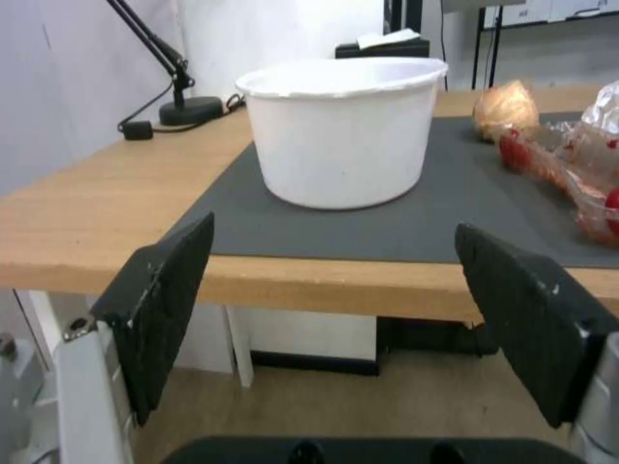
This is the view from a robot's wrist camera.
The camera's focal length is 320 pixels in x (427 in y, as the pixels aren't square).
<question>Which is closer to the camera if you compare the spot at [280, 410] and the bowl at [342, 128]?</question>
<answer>bowl at [342, 128]</answer>
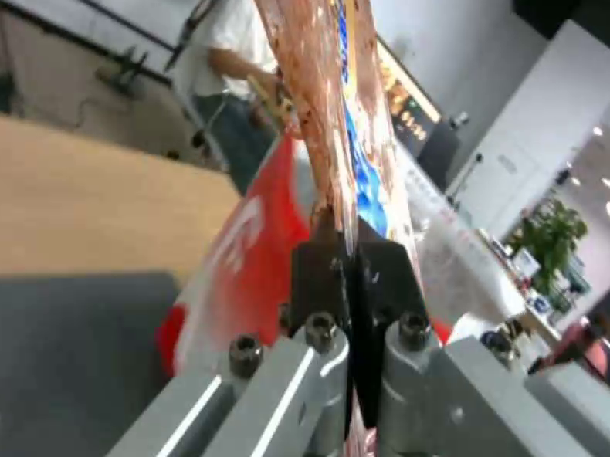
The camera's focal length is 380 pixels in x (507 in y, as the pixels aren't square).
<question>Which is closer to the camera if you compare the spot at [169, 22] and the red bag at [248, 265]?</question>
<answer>red bag at [248, 265]</answer>
